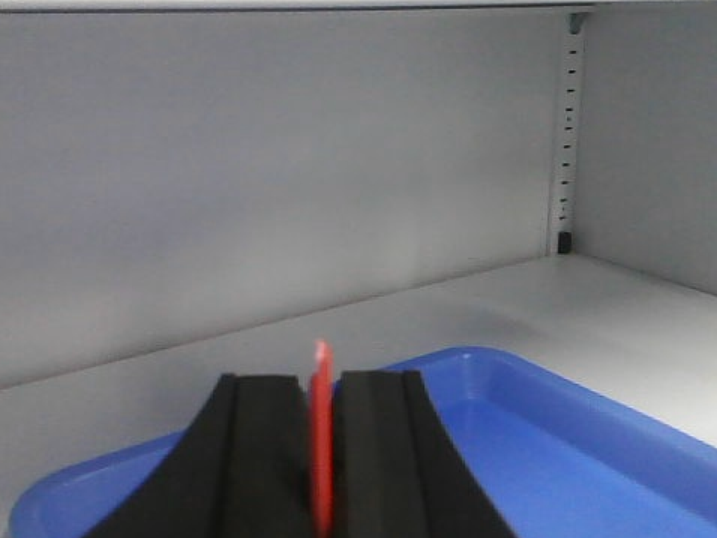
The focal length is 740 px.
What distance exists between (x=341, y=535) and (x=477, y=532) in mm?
15

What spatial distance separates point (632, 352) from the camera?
23.80 inches

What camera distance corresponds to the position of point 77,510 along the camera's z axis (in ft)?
1.258

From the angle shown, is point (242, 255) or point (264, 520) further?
point (242, 255)

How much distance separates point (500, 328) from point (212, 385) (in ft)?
0.833

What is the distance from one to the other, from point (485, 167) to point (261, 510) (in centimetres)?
70.7

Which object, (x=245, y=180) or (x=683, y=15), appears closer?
(x=245, y=180)

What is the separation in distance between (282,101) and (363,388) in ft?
1.766

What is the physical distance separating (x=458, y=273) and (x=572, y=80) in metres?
0.239

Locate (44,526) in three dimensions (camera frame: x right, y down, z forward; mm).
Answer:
(-151, 124, 356)

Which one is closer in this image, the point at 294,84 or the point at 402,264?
the point at 294,84

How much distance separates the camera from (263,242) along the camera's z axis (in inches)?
25.44

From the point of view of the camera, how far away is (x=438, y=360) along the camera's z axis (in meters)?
0.516

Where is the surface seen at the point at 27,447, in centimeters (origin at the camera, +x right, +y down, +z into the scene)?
(-21.4, 11.6, 47.5)

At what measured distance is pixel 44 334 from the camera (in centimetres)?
56.2

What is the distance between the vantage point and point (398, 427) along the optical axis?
10.5 cm

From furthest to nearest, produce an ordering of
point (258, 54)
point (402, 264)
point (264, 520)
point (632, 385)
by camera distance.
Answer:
point (402, 264), point (258, 54), point (632, 385), point (264, 520)

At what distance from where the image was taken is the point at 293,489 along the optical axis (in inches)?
3.69

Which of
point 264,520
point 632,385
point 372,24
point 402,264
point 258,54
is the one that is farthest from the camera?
point 402,264

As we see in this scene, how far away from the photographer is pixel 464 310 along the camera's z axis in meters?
0.686

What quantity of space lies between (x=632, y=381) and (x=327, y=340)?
0.235 m

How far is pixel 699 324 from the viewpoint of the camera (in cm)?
65.7

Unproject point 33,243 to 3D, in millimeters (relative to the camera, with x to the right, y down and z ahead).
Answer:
(-243, -19, 541)
